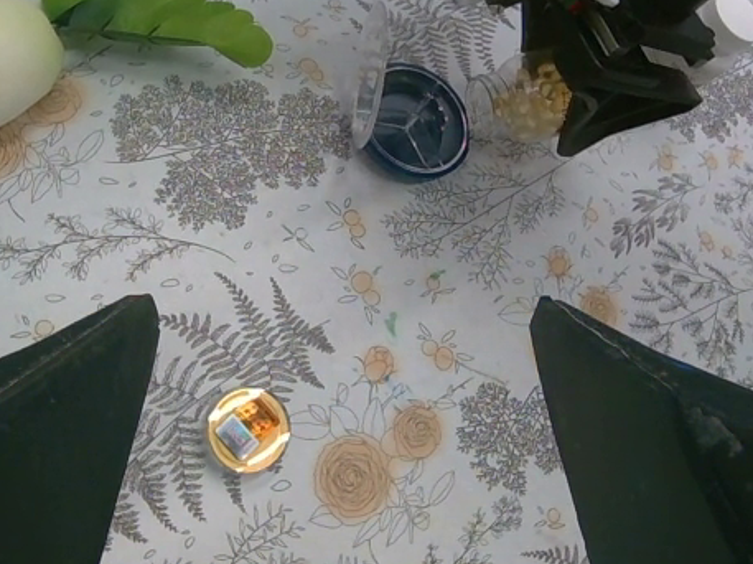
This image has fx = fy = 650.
**Question:** Grasp planning: width of the small orange round dish at 249,426, in cm?
**Answer:** roughly 3.6 cm

